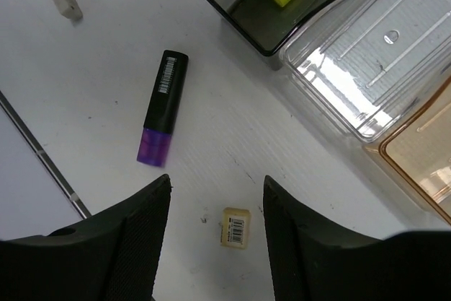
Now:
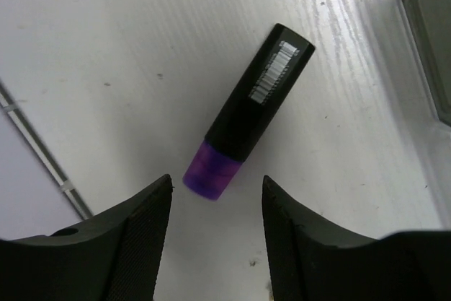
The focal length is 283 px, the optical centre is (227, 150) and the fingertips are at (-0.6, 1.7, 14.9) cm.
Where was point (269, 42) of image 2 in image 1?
[162, 60]
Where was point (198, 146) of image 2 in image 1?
[141, 134]
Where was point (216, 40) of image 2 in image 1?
[140, 72]
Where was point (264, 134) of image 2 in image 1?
[181, 114]
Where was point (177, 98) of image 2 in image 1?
[127, 112]
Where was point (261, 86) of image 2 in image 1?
[163, 83]
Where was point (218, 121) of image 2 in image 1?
[148, 112]
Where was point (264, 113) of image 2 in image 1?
[170, 98]
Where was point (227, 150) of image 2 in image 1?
[156, 128]
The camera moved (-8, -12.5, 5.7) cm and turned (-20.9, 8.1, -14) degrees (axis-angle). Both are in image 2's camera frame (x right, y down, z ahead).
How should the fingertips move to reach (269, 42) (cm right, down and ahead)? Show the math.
In image 1: (162, 60)
Lens distortion: small
Without the rotation = (162, 60) rotated by (20.9, -8.1, 14) degrees = (143, -107)
Parallax in y = -107 - 42 = -149 px
Pixels from centre = -107 - 150 = -257 px
Depth = (focal length · move down - pixels from centre · move ahead) / parallax = (283 · (-12.5) - (-257) · 5.7) / (-149) = (-3537.5 - (-1464.9)) / (-149) = -2072.6 / (-149) = 13.9 cm
Right of the camera = (x - centre x) · depth / focal length = (269 - 227) · 13.9 / 283 = 2.1 cm
Down from the camera = (y - centre y) · depth / focal length = (42 - 150) · 13.9 / 283 = -5.3 cm
Offset = (right, down, depth) - fingertips = (2.1, -5.3, 13.9) - (-0.6, 1.7, 14.9) = (2.7, -7.0, -1.0) cm
Would the fingertips close on that exact spot? no
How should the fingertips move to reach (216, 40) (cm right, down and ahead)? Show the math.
In image 1: (140, 72)
Lens distortion: small
Without the rotation = (140, 72) rotated by (20.9, -8.1, 14) degrees = (112, -99)
Parallax in y = -99 - 40 = -139 px
Pixels from centre = -99 - 150 = -249 px
Depth = (focal length · move down - pixels from centre · move ahead) / parallax = (283 · (-12.5) - (-249) · 5.7) / (-139) = (-3537.5 - (-1419.3)) / (-139) = -2118.2 / (-139) = 15.2 cm
Right of the camera = (x - centre x) · depth / focal length = (216 - 227) · 15.2 / 283 = -0.6 cm
Down from the camera = (y - centre y) · depth / focal length = (40 - 150) · 15.2 / 283 = -5.9 cm
Offset = (right, down, depth) - fingertips = (-0.6, -5.9, 15.2) - (-0.6, 1.7, 14.9) = (0.0, -7.6, 0.3) cm
Would the fingertips close on that exact spot? no
